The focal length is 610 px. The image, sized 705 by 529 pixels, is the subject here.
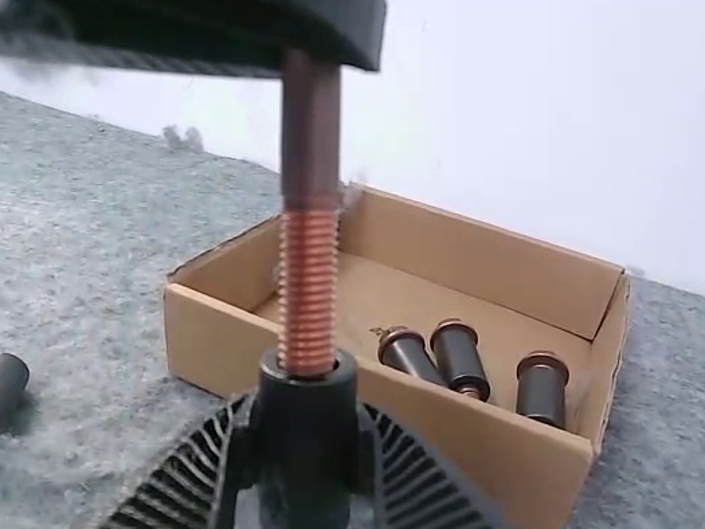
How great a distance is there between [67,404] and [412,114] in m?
0.307

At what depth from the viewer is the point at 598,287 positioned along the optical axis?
12.66 inches

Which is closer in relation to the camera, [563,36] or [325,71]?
[325,71]

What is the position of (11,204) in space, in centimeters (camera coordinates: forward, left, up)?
(39.2, 22.4, 3.9)

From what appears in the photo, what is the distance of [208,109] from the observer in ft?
1.711

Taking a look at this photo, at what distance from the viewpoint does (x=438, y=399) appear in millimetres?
201

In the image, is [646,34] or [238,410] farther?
[646,34]

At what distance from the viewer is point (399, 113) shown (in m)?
0.448

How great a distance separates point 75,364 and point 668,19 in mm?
368

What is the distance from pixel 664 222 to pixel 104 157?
0.415 m

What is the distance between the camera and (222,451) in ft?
0.340

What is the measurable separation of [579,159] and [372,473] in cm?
35.8

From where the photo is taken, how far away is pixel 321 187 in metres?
0.106

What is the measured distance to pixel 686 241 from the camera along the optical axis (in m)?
0.409

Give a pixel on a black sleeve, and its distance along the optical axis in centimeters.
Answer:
[302, 434], 10.9 centimeters

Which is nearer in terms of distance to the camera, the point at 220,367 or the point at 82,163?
the point at 220,367

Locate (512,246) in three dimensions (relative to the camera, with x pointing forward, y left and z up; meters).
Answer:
(0.333, -0.086, 0.010)

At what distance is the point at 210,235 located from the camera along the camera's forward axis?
1.273 ft
